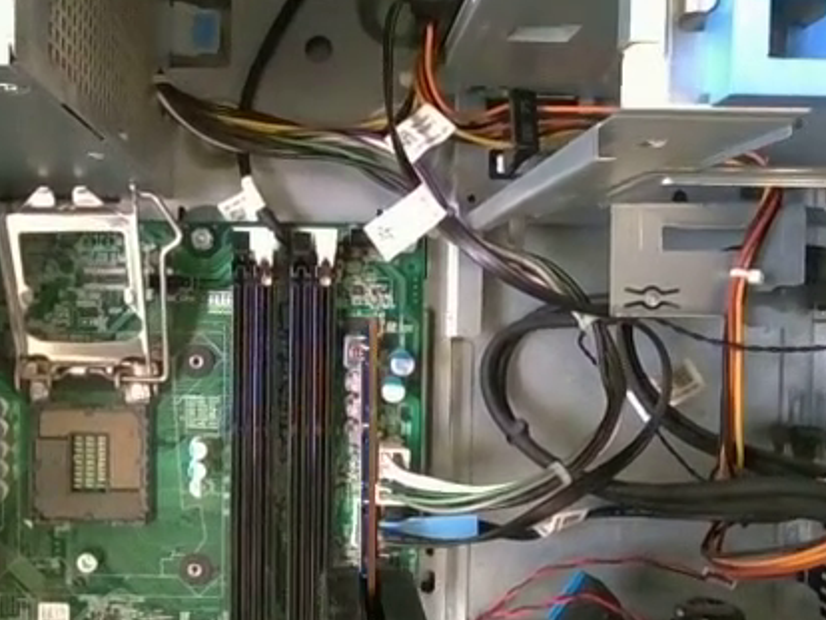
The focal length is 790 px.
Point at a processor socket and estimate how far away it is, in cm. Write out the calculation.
Position in the image: (90, 463)
Edge pixels: (34, 464), (146, 464)
Apparent size = 146 - 34 = 112 px
Real size ≈ 4.0 cm
Depth = focal length × real size / apparent size = 790 × 4.0 / 112 = 28.2 cm
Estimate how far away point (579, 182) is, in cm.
17.8
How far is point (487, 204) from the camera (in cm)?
23.5
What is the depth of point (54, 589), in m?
0.285
